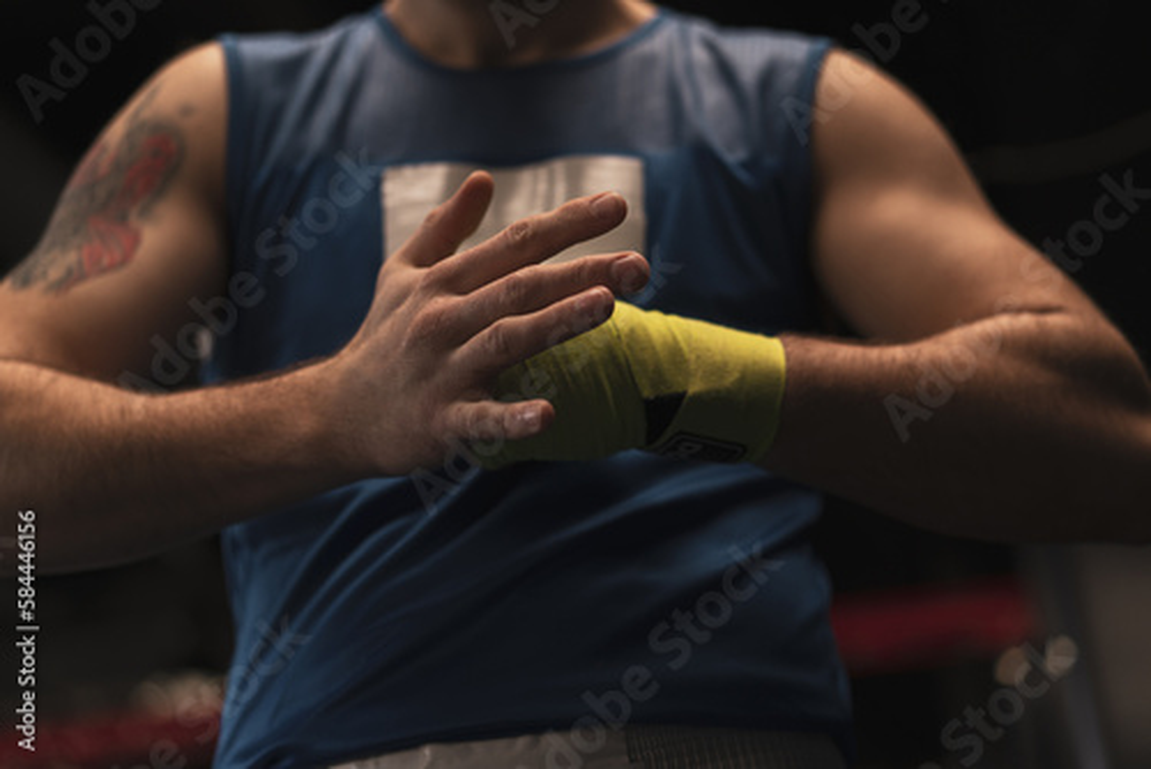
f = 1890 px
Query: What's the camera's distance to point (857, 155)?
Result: About 48.2 inches from the camera.
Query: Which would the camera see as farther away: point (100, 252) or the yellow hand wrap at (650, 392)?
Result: Point (100, 252) is further away.
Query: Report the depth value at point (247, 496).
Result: Its depth is about 41.6 inches.
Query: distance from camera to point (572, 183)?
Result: Looks like 47.3 inches.
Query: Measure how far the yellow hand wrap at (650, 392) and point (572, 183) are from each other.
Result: Approximately 9.1 inches.
